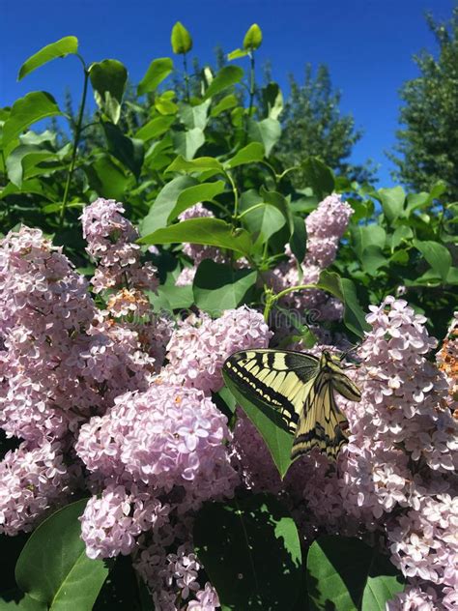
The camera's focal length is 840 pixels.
The estimated depth of the stem at x=74, y=147 from the camera is sixty-two centimetres.
Measured from the camera, the green leaf at x=203, y=235 is fifty-two centimetres away.
Measured from the camera, the farther of the point at x=84, y=410 and the point at x=387, y=392 is the point at x=84, y=410.
Along the camera's viewing axis, the lilac blossom at x=212, y=346 is forty-four centimetres out.
The camera is separated from the butterfly by forty-three centimetres.
Between the green leaf at x=203, y=235 and the stem at x=74, y=147, the distance is fifteen centimetres.
